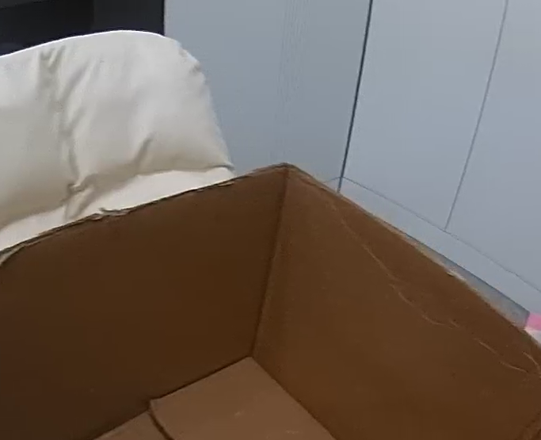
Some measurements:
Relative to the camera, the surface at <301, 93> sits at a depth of 139.4 centimeters.
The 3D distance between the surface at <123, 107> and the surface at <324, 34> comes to 101.3 centimeters.
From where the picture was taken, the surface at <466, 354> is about 29.8 centimeters away.
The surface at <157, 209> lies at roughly 31.4 centimeters from the camera.
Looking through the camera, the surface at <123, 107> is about 48.7 centimeters away.
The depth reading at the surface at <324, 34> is 135.2 centimeters.
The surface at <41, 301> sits 27.5 centimeters from the camera.
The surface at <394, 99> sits 149.2 centimeters from the camera.
